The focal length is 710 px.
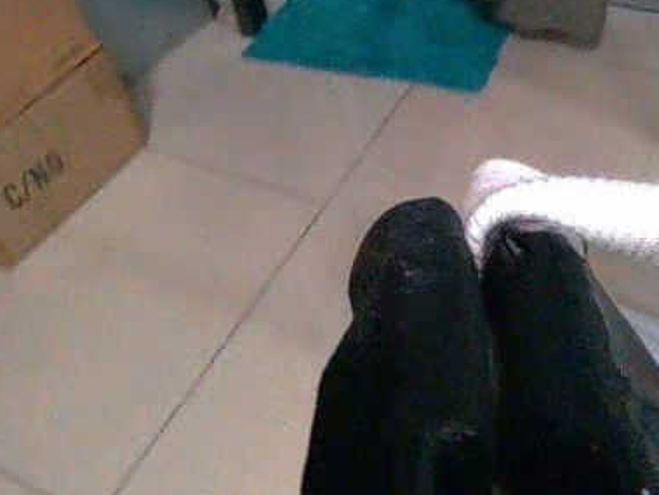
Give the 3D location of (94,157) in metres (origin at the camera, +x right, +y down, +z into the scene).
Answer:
(-0.364, -0.143, 1.132)

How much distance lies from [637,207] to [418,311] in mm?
27

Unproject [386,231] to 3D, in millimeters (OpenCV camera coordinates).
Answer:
(6, -2, 78)

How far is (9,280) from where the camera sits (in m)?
1.076

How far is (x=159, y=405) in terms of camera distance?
0.944m

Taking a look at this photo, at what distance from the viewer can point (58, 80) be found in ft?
3.385

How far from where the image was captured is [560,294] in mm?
67

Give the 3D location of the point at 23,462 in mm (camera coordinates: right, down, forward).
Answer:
(-369, 260, 924)

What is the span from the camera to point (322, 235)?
41.38 inches

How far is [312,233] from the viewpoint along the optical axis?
1.053 m

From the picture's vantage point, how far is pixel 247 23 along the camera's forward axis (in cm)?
135.1

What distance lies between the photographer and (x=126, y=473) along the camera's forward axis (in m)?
0.906

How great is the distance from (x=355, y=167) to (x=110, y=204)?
388 millimetres

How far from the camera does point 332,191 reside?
1097 millimetres

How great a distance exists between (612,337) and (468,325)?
14 millimetres

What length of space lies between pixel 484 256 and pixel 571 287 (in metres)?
0.012

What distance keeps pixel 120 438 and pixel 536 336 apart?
3.069ft
